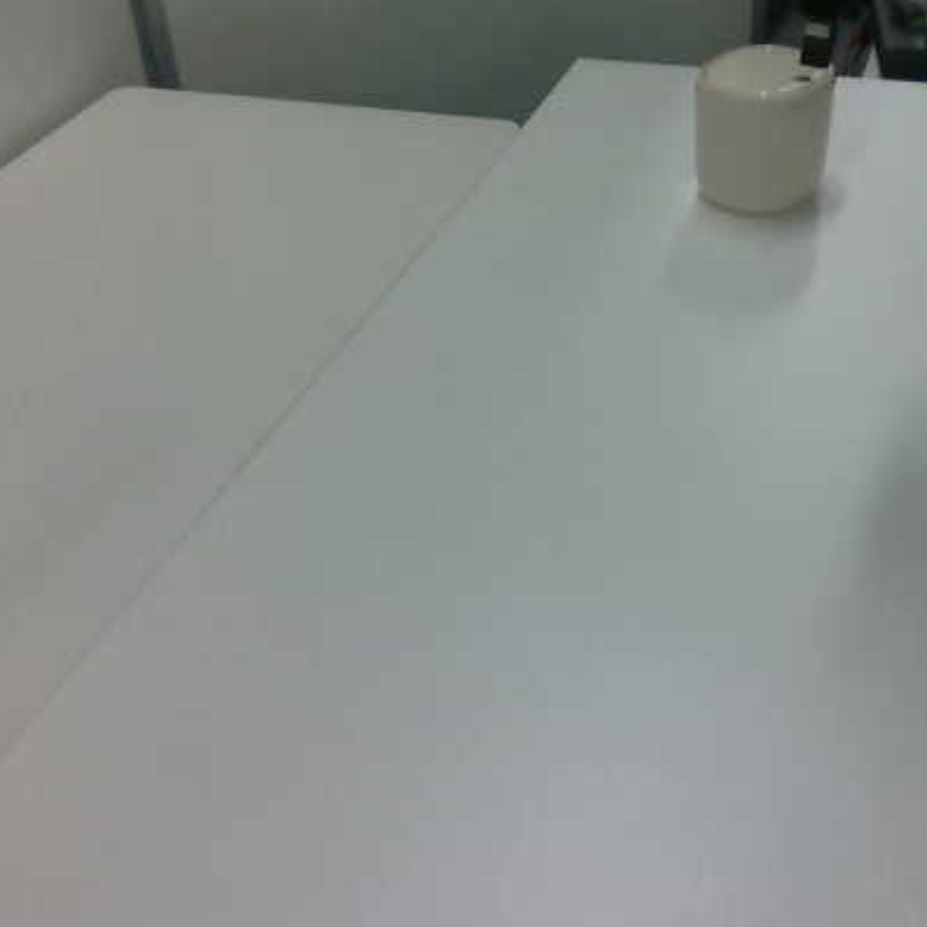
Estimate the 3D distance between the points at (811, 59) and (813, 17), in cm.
4.2
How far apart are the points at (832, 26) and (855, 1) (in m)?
0.09
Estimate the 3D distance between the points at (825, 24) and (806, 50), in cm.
2.4
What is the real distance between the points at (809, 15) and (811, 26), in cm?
2.3
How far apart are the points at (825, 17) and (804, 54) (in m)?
0.05
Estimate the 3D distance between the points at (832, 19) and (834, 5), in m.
0.01
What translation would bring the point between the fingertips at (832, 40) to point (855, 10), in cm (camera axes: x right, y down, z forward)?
2.3, -3.0, 2.3
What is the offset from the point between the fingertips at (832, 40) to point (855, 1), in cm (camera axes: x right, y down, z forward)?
2.2, -3.6, 1.9
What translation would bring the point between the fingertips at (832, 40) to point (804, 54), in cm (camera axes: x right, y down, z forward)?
-2.9, 2.1, -3.7
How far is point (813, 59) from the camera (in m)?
1.02
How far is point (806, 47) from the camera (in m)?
1.02
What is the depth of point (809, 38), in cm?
101.0
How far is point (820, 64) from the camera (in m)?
1.02
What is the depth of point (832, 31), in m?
1.01
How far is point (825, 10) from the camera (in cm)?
97.8
